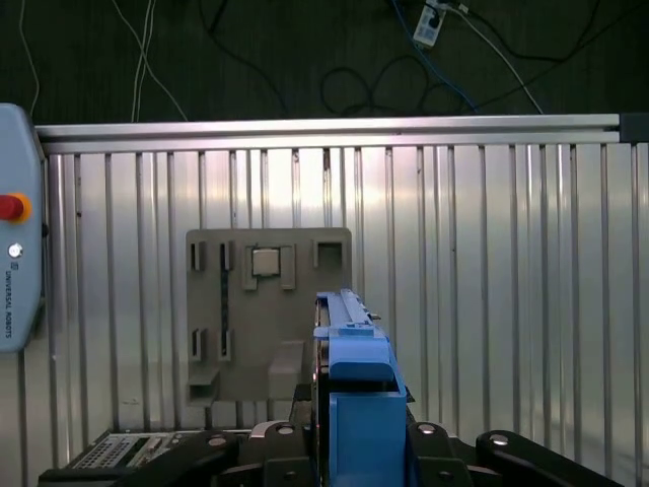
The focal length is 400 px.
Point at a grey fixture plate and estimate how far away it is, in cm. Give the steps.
Location: (269, 305)
Edge pixels: (266, 229), (266, 401)
Size in pixels = 401 − 229 = 172 px
Actual size ≈ 21.7 cm
Depth = focal length × actual size / size in pixels = 400 × 21.7 / 172 = 50.5 cm
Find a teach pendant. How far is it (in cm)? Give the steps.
Location: (15, 264)
Edge pixels: (21, 109), (21, 350)
Size in pixels = 350 − 109 = 241 px
Actual size ≈ 28.8 cm
Depth = focal length × actual size / size in pixels = 400 × 28.8 / 241 = 47.8 cm
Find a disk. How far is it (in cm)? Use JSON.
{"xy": [354, 370], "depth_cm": 11.8}
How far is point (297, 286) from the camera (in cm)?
50.6
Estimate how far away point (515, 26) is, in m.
1.352
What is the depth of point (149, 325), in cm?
51.4
